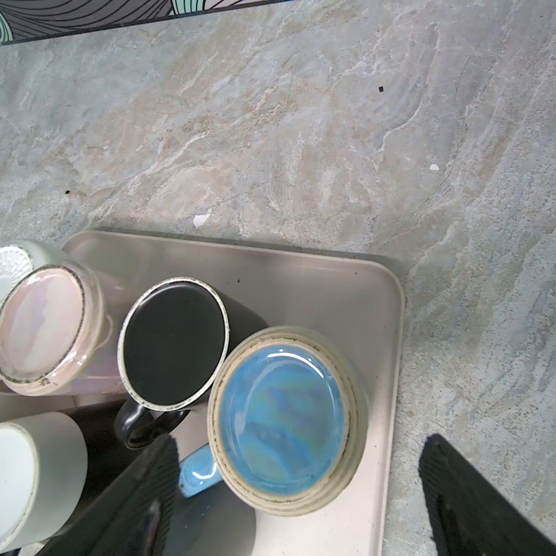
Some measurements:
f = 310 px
left or right: which way does the black mug seen at (x=184, y=327) go to reach the white mug seen at (x=23, y=255)? Answer: left
To place the blue mug seen at (x=283, y=450) at the white mug seen at (x=23, y=255), which direction across the image would it travel, left or right? Answer: left
Horizontal direction for moving the white mug seen at (x=23, y=255) to the beige tray seen at (x=338, y=296)? (left/right) Answer: right
Going by the picture alone, is the blue mug seen at (x=283, y=450) up or down from the white mug seen at (x=23, y=255)? One word. Answer: down
In this wrist-camera image, is the blue mug seen at (x=283, y=450) farther from the camera than the white mug seen at (x=23, y=255) or closer to it? Answer: closer
